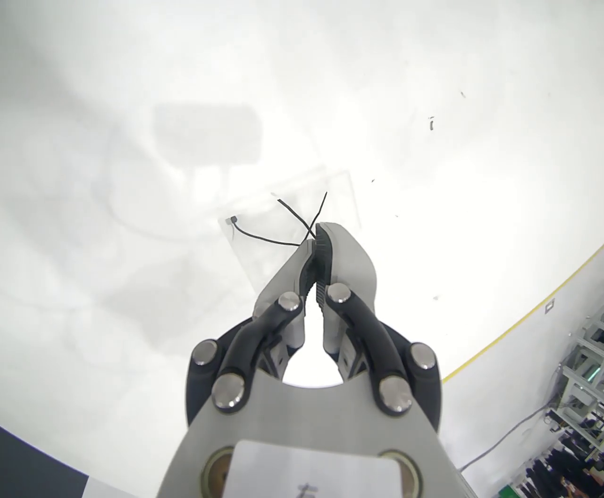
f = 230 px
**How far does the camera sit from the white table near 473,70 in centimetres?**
20.2 centimetres

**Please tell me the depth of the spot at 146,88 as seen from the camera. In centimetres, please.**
13.9 centimetres

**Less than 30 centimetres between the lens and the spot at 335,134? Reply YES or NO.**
YES

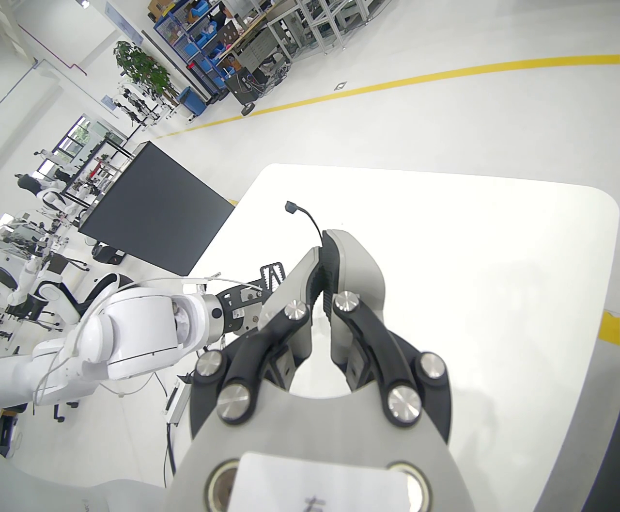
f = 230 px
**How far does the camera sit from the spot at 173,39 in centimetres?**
437.3 centimetres

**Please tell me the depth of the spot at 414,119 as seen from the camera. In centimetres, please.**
174.0 centimetres

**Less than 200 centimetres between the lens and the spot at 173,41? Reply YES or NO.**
NO

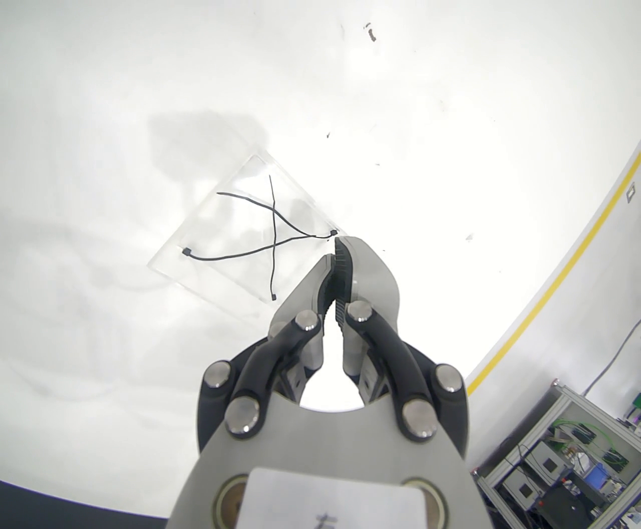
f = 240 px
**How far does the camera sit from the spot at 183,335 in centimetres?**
19.3 centimetres

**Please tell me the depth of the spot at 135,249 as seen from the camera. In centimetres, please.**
16.2 centimetres

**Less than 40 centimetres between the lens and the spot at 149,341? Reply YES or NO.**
YES

